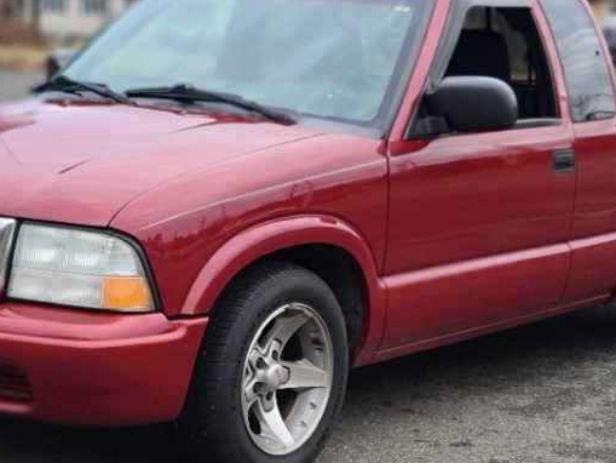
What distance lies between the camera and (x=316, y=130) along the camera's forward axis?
16.1 feet

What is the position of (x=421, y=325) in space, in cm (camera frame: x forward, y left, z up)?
(513, -43, -36)

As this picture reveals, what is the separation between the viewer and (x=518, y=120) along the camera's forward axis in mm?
5667

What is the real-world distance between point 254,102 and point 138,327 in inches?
55.4

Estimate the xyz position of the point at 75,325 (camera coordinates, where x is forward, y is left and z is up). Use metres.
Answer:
(4.04, 0.70, -0.28)

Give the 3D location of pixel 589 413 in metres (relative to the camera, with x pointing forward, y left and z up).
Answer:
(5.58, -1.17, -0.75)

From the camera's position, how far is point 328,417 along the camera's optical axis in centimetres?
471

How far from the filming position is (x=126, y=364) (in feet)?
13.2

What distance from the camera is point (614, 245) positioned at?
606 cm

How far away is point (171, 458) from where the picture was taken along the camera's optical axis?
15.7ft

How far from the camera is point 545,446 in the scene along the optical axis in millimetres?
5111

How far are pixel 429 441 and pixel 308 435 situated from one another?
673mm

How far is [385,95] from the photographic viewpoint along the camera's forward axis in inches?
201

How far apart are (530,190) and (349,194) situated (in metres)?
1.13

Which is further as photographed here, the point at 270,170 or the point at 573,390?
the point at 573,390

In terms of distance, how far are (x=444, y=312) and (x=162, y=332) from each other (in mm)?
1452

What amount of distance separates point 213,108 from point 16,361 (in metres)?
1.52

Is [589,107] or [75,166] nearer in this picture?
[75,166]

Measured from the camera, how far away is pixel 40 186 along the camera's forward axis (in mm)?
4219

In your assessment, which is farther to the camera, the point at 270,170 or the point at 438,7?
the point at 438,7

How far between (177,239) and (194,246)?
7cm
